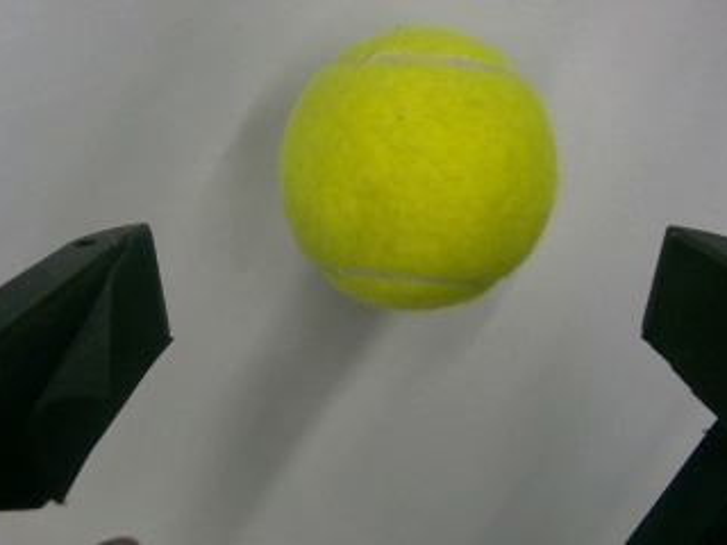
Hey, how wide's the ball? Report lengths in cm.
My estimate is 5.8 centimeters.
How far off is the ball from whoever took this picture? Report lengths in cm.
The ball sits about 9.3 centimeters away.
